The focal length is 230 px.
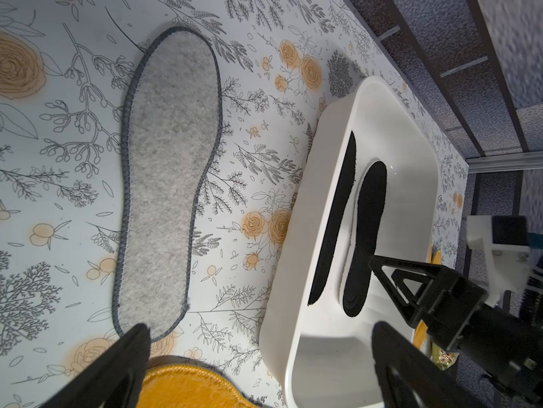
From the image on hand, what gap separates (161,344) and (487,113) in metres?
0.763

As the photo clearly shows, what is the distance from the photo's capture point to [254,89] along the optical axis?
0.834 ft

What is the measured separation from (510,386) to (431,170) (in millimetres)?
269

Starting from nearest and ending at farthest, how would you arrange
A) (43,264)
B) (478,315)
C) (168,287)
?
(43,264) < (168,287) < (478,315)

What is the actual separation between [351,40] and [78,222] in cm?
40.9

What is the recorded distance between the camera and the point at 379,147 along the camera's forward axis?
1.243ft

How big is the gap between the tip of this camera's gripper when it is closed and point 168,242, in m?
0.141

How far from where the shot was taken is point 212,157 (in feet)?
0.735

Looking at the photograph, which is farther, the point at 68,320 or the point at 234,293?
the point at 234,293

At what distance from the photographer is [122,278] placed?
180 mm

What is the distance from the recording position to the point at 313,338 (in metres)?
0.319

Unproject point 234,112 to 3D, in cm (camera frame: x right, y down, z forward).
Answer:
(-4.0, -9.2, 24.1)

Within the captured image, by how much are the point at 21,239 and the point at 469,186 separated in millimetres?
966

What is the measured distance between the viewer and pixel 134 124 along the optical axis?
7.16 inches

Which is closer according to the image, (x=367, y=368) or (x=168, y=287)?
(x=168, y=287)

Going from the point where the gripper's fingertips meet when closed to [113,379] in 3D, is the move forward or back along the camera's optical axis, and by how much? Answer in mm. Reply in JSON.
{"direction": "back", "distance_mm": 26}

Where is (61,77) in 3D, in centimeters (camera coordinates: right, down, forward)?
(-15.2, -8.5, 15.5)

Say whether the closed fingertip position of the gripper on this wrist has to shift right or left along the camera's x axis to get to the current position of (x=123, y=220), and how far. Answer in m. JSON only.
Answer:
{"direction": "left", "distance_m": 0.116}

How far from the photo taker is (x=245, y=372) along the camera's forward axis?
260mm

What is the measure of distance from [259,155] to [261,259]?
113mm

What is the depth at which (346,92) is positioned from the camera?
35.1 cm

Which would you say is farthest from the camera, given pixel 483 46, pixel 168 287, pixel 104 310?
pixel 483 46

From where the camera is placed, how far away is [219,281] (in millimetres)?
236

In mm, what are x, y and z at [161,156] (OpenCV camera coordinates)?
(-99, -40, 198)

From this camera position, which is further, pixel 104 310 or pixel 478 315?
pixel 478 315

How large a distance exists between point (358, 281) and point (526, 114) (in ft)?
1.807

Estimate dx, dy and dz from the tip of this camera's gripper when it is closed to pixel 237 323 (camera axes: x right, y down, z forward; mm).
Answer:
(-33, 73, 155)
